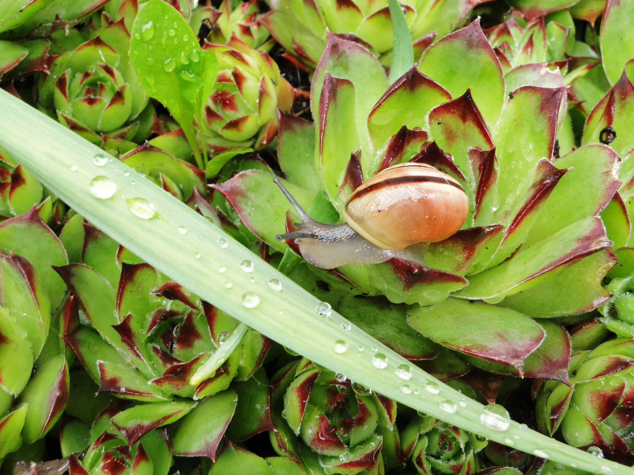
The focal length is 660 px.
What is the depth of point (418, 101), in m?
0.118
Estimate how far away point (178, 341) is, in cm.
11.5
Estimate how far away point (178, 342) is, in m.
0.115
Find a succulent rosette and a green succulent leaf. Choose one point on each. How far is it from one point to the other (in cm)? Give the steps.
Succulent rosette: at (495, 179), depth ≈ 11.2 cm
Green succulent leaf: at (478, 330), depth ≈ 10.7 cm
Offset in the image plane ≈ 2.5 cm
Depth offset = 11.2 − 10.7 = 0.5 cm
Distance = √(offset in the image plane² + depth offset²) = √(2.5² + 0.5²) = 2.5 cm
